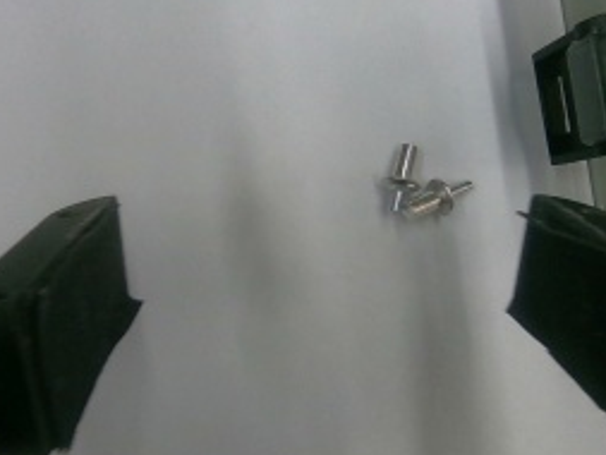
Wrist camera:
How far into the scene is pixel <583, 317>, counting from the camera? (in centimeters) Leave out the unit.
7.9
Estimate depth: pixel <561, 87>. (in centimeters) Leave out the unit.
11.4
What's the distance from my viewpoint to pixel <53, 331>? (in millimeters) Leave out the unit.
70
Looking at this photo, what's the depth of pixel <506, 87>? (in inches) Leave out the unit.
5.1
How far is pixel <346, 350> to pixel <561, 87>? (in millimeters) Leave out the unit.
78
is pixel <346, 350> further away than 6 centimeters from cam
yes
